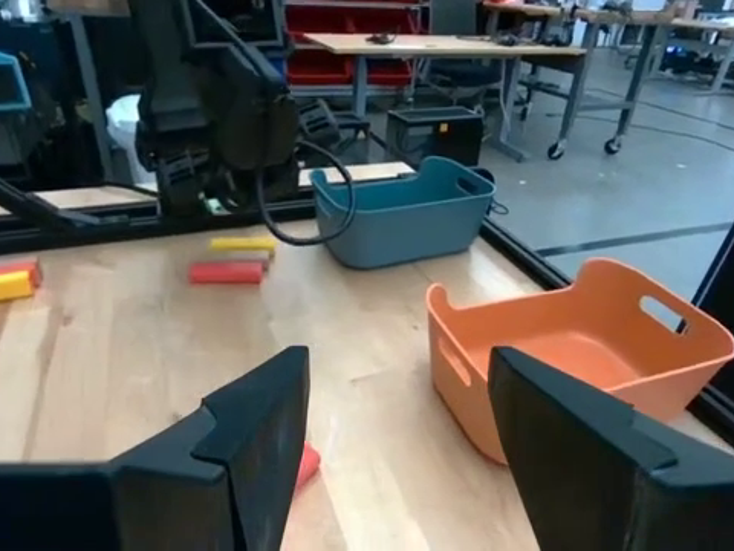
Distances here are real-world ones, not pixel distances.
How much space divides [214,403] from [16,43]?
104.74 inches

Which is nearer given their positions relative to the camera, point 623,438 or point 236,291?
point 623,438

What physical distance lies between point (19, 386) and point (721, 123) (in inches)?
217.56

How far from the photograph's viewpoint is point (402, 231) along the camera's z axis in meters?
0.545

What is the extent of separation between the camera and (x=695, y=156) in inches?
151.13

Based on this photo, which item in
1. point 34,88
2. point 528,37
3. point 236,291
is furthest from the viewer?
point 528,37

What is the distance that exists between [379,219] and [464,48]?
9.874ft

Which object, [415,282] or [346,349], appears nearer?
[346,349]

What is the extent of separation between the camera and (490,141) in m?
3.824

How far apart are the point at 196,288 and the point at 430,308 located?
26.9cm

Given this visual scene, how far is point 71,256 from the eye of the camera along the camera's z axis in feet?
1.810

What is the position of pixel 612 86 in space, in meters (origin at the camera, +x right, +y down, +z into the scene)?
(2.214, -1.706, 4.492)

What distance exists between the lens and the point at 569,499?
0.245 ft

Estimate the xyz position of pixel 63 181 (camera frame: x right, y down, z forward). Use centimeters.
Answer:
(-160.1, -49.5, 255.3)

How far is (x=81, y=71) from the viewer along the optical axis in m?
2.281

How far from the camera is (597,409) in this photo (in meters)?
0.075

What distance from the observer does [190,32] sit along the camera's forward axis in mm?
363

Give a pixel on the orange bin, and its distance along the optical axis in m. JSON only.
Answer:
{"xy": [583, 360], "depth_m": 0.443}
